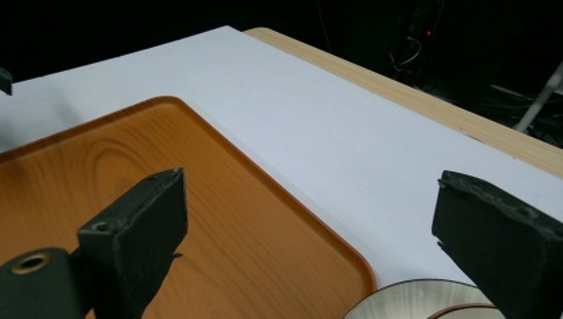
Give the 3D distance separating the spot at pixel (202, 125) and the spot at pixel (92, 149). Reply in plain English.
A straight line from the spot at pixel (202, 125) to the spot at pixel (92, 149) would be 134 mm long.
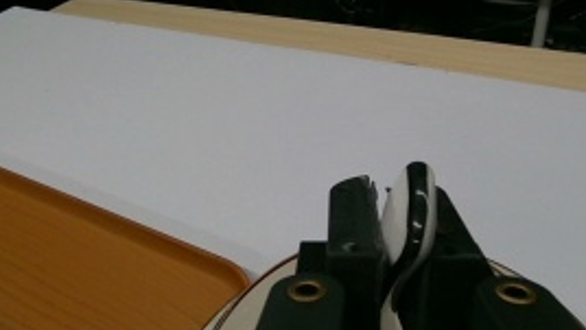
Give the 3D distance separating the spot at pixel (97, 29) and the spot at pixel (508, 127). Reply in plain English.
A straight line from the spot at pixel (97, 29) to the spot at pixel (508, 127) would be 476 mm long.
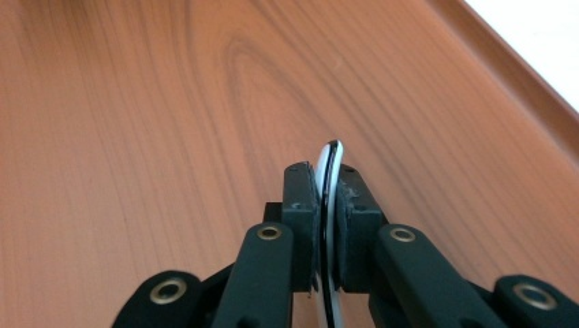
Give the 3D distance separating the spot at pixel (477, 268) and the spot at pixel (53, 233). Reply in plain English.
A straight line from the spot at pixel (477, 268) to the spot at pixel (53, 233) would be 181 mm long.
